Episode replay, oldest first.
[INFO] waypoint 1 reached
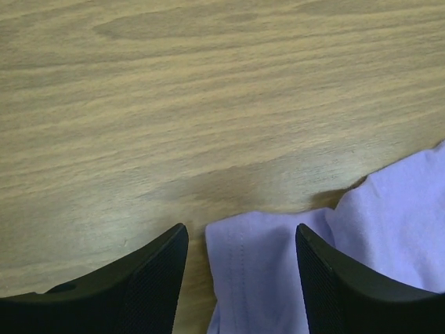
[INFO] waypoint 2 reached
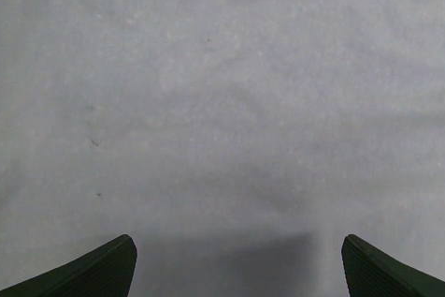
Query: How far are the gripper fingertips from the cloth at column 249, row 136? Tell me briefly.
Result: Roughly 5.0 cm.
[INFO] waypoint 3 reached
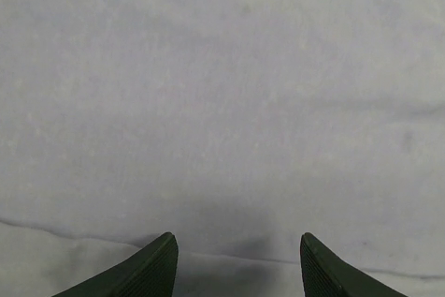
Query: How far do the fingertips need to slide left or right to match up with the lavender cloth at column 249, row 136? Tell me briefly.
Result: Should be 0.6 cm right.
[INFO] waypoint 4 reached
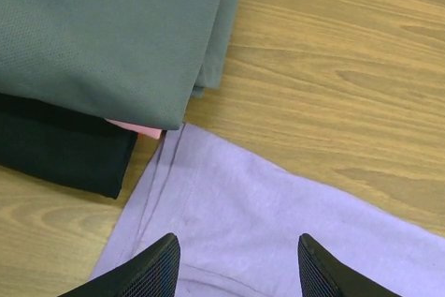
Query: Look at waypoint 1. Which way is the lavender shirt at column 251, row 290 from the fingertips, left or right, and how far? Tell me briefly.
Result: 0.5 cm right, more or less.
